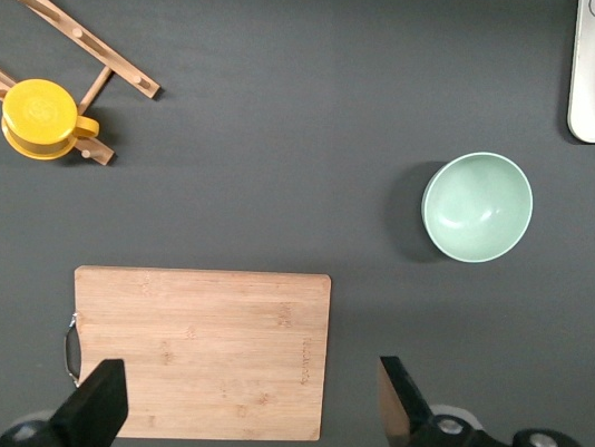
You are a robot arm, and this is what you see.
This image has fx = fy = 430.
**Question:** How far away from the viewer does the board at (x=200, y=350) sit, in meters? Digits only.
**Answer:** 0.572

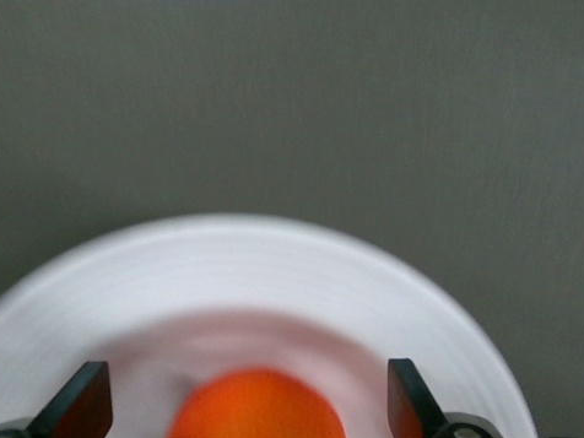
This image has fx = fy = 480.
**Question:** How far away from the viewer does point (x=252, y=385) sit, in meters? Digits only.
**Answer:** 0.164

